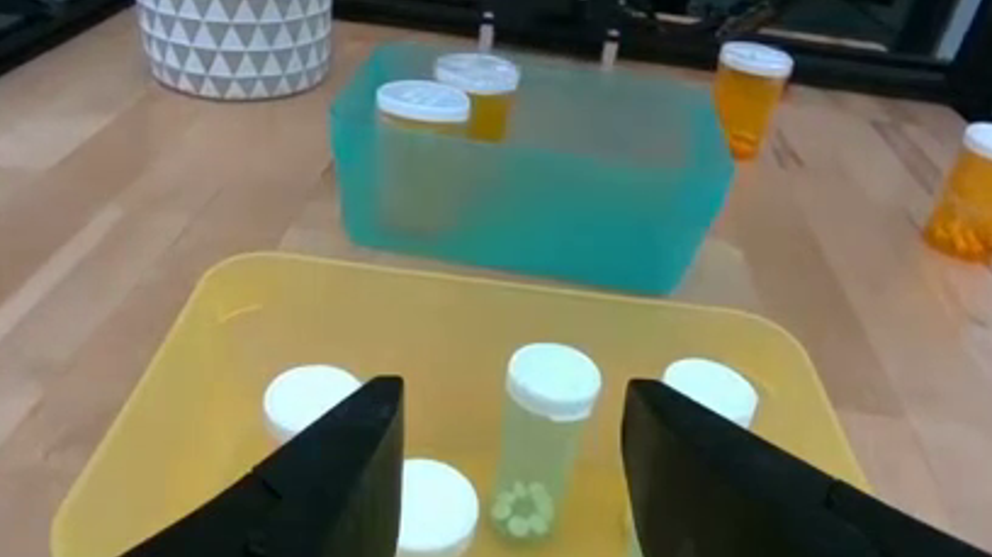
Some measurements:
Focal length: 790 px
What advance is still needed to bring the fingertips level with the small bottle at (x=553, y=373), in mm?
108 mm
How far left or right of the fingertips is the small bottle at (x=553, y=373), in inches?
right by 0.8 in
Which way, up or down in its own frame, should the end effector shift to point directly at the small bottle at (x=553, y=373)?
down
